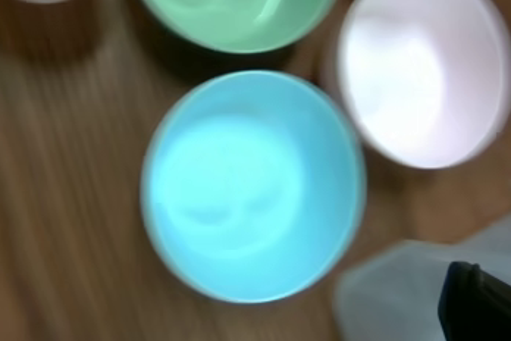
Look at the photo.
The breadth of the blue bowl at pixel column 254, row 165 is about 12.0 cm.
From the lens, the blue bowl at pixel column 254, row 165 is about 29.0 cm away.
